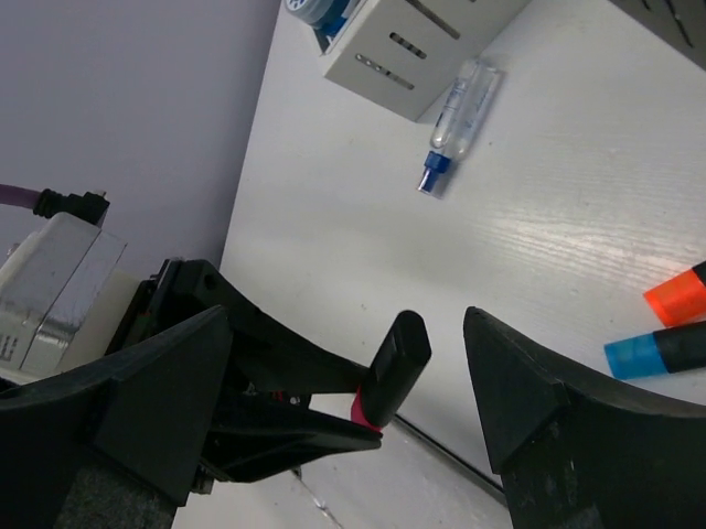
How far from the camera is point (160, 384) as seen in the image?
0.322 feet

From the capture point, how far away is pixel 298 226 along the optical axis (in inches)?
24.21

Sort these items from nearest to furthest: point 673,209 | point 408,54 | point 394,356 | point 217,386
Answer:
point 217,386, point 394,356, point 673,209, point 408,54

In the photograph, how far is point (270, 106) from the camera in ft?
2.363

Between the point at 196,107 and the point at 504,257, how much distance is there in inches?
23.81

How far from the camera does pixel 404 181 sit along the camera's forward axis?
1.556ft

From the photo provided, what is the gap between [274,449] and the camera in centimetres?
21.0

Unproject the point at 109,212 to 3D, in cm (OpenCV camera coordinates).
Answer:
(-40.6, -7.9, 69.0)

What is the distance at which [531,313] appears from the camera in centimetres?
35.0

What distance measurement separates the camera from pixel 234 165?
0.800 meters

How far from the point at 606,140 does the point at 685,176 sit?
0.061 m

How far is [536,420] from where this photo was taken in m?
0.087

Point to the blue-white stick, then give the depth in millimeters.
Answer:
(458,116), 400 millimeters

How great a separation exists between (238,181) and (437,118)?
47.6cm

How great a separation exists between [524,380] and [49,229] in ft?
0.459

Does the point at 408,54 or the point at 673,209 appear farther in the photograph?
the point at 408,54

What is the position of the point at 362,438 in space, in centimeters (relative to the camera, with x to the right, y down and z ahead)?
(0.0, 8.7, 21.2)

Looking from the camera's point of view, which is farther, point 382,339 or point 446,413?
point 382,339
